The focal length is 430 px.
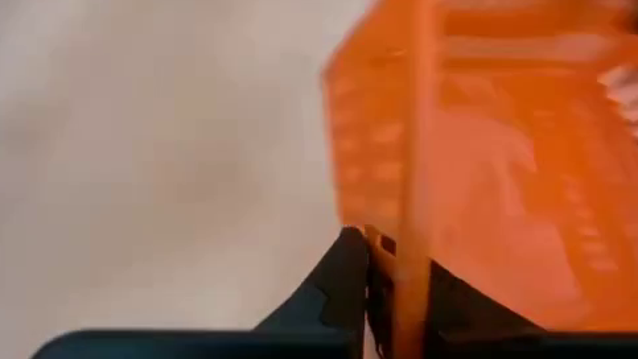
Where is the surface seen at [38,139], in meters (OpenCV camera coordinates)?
(-0.136, -0.020, 0.207)

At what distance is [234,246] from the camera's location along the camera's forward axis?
9.75 inches

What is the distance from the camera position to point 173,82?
0.24 meters

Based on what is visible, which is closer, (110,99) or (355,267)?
(355,267)

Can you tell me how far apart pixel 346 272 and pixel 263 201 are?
0.18 metres

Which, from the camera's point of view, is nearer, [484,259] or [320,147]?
[484,259]

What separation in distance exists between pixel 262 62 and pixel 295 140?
52 mm

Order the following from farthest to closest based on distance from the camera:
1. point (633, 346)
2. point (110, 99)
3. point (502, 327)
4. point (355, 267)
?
point (110, 99), point (355, 267), point (502, 327), point (633, 346)

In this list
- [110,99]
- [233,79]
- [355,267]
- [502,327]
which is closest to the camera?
[502,327]

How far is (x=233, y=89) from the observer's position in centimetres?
25.3

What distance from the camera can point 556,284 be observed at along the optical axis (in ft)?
0.59

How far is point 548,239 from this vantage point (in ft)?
0.61

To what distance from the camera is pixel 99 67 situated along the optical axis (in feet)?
0.72

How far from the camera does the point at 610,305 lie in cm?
18.2

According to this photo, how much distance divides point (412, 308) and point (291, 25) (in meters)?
0.24

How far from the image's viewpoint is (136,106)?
0.749ft

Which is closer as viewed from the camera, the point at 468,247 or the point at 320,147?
the point at 468,247

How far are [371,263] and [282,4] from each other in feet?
0.75

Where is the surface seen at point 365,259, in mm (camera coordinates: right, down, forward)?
(9, 16, 84)

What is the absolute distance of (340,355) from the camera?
0.04 meters

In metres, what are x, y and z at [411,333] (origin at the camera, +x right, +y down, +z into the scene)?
(0.015, 0.025, 0.070)

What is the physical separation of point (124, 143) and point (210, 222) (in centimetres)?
6.2
